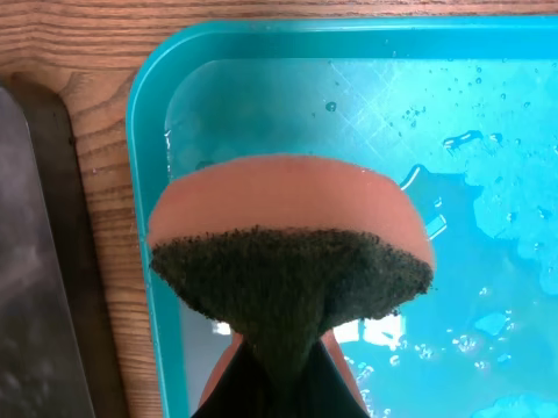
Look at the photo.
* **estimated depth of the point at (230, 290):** 7.0 centimetres
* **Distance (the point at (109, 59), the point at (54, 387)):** 21.3 centimetres
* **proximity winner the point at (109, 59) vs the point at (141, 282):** the point at (109, 59)
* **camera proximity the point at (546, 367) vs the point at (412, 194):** the point at (412, 194)
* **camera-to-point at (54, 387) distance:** 24.8 centimetres
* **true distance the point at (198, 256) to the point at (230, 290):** 0.9 centimetres
